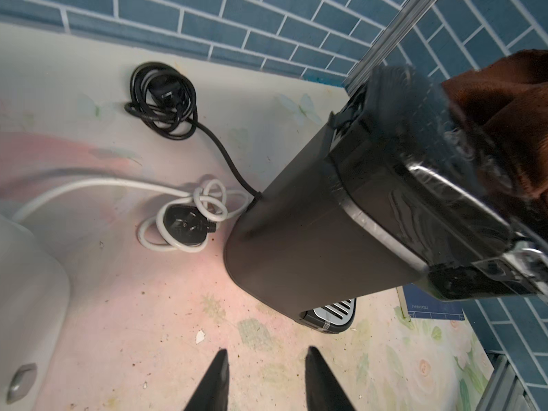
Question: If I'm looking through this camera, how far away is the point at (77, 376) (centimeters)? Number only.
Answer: 18.0

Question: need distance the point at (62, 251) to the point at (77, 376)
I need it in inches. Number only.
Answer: 4.1

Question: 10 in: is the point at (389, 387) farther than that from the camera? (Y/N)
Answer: Y

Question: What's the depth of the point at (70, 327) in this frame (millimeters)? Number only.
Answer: 191

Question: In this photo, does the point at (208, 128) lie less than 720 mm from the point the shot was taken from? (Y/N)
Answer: Y

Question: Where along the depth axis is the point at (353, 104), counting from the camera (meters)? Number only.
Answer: 0.157

